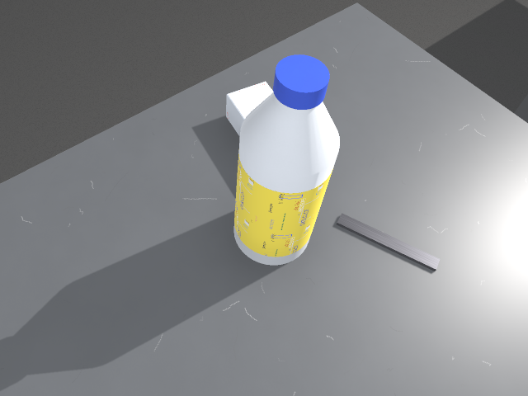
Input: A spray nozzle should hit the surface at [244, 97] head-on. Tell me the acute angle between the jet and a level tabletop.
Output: 90 deg
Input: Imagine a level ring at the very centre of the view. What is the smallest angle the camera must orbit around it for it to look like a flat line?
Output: 56 deg
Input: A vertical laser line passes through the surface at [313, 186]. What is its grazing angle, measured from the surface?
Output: 0 deg
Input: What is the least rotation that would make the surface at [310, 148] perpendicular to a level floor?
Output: 29 deg
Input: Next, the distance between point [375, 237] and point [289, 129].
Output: 17.0 cm
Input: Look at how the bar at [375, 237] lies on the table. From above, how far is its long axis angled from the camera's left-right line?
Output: 27 deg
